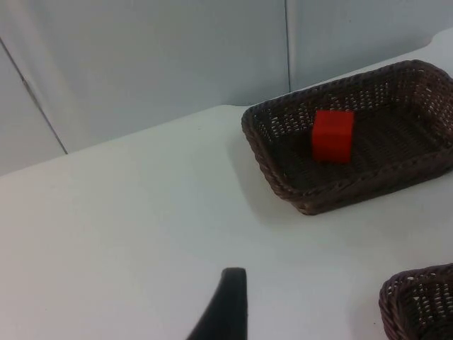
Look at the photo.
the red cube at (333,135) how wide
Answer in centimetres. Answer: 4.8 cm
